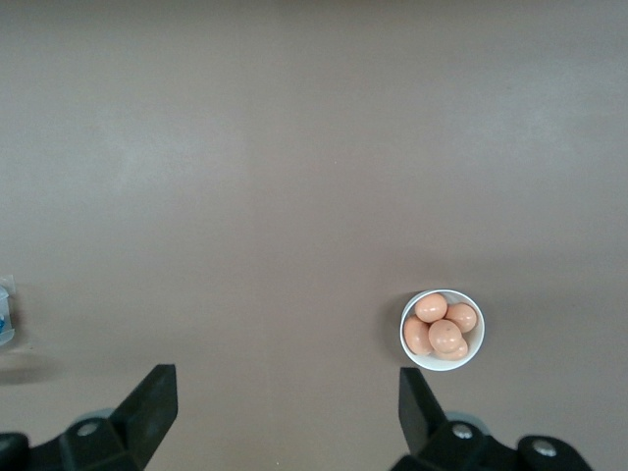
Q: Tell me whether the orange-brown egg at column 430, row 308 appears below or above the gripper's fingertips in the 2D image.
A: above
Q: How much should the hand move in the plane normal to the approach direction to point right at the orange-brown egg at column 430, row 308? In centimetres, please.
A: right by 17.1 cm, then down by 8.0 cm
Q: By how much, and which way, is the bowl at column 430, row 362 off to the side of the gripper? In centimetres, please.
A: right by 17.5 cm
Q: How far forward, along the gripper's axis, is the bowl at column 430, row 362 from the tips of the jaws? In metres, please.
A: 0.353 m
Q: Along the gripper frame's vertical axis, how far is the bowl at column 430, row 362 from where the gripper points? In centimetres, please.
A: down by 16.0 cm
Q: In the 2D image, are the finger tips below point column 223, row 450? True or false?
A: false
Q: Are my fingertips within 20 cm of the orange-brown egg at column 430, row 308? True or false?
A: false
